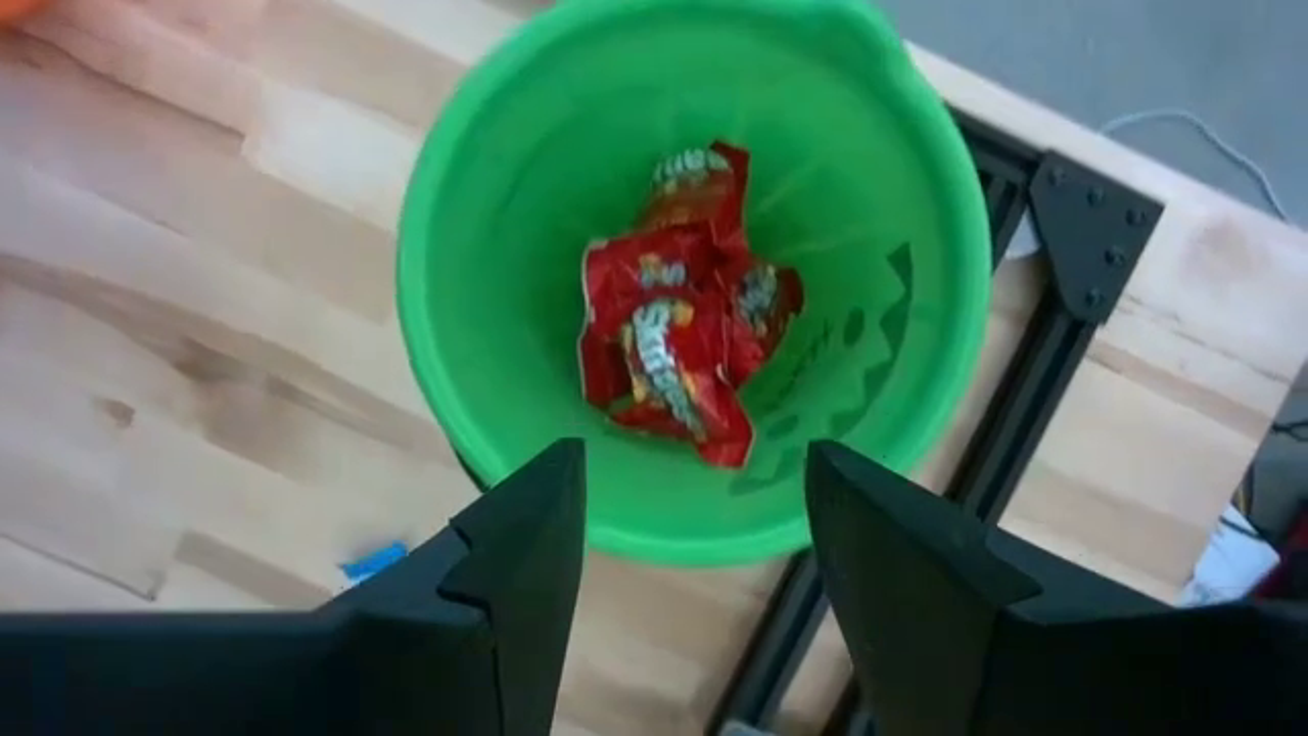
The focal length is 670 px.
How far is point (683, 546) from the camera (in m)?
0.19
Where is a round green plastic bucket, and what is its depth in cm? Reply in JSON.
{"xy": [460, 266], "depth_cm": 20.8}
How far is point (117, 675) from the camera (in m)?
0.04
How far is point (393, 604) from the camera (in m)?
0.06
